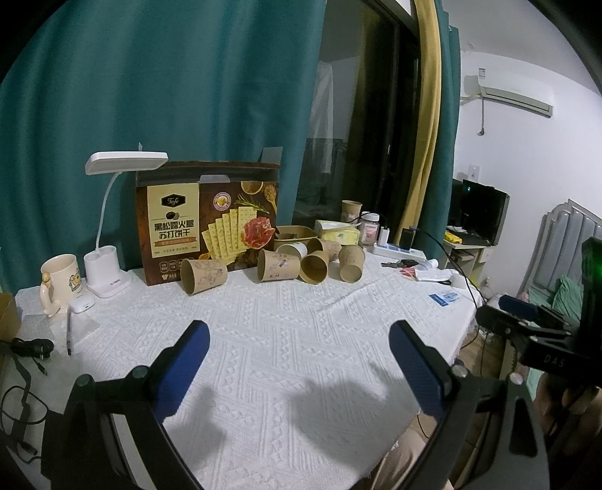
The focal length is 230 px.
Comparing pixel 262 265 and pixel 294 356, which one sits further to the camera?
pixel 262 265

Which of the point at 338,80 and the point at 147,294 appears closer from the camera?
the point at 147,294

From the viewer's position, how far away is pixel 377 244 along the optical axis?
2.562 feet

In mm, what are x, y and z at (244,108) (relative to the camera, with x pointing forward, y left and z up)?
(530, 148, 408)

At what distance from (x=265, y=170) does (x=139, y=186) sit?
291 mm

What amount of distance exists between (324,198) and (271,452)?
1.50m

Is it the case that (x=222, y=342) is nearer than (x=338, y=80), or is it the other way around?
(x=222, y=342)

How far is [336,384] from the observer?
289mm

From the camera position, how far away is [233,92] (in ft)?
1.62

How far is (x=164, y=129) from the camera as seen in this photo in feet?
1.37

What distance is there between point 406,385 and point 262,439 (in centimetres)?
22.5

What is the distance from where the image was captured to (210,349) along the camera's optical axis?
32.0cm

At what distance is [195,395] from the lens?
0.24 m

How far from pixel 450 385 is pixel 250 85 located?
70.0cm

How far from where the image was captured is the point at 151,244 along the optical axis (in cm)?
41.5

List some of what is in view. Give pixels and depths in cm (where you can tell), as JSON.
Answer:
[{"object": "cracker box", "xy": [209, 221], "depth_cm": 47.8}, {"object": "cream mug", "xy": [60, 281]}, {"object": "white desk lamp", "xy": [107, 271], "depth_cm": 38.3}, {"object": "pen", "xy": [68, 333]}, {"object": "white tablecloth", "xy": [285, 339], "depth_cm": 36.8}]

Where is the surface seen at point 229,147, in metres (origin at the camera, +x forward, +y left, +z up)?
(0.579, 0.194, 0.308)

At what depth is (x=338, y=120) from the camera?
1376mm
